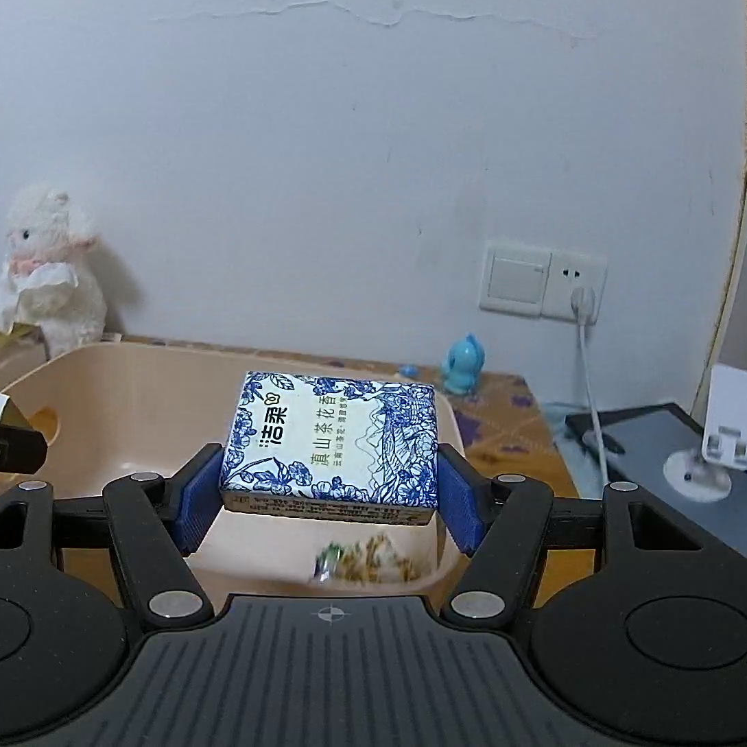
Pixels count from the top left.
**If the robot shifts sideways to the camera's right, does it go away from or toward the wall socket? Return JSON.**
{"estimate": "toward"}

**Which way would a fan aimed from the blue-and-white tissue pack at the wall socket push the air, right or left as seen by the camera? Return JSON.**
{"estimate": "right"}

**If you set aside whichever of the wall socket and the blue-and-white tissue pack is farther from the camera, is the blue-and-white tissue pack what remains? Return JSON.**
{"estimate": "yes"}

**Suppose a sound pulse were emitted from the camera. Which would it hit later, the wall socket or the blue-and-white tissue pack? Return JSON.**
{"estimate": "the wall socket"}

